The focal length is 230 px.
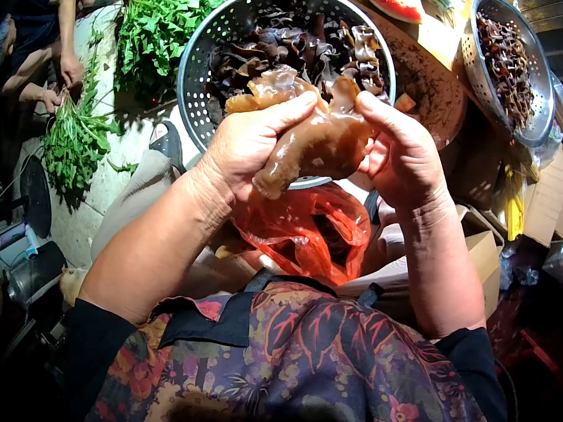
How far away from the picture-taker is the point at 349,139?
0.194 meters

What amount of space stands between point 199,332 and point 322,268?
37.5 cm

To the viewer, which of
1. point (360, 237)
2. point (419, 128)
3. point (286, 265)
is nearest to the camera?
point (419, 128)

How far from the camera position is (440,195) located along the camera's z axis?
168 millimetres

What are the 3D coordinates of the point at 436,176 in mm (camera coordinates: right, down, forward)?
(132, -28, 162)

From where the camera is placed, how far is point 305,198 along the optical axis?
19.49 inches

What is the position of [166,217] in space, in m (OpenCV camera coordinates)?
(-0.099, 0.006, 0.179)

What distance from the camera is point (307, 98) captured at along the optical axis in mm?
176

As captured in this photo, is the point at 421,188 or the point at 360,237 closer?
the point at 421,188

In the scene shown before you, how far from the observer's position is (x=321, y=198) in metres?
0.470

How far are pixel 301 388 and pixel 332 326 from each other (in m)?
0.063

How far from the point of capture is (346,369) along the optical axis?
15.5 cm

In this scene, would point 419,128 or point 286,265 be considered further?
point 286,265

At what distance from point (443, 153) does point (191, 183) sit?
0.811 metres

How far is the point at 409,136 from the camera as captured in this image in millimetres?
152

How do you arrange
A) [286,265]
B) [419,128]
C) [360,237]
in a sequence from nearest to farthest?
1. [419,128]
2. [286,265]
3. [360,237]

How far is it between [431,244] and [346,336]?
12.1 centimetres

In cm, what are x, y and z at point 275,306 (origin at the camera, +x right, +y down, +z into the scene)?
(-0.7, 8.9, 20.0)

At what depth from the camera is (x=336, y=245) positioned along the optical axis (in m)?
0.588

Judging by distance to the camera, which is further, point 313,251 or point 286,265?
point 313,251

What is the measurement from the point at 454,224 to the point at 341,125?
146 millimetres

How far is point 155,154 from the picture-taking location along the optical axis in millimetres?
456

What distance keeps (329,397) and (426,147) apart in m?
0.224
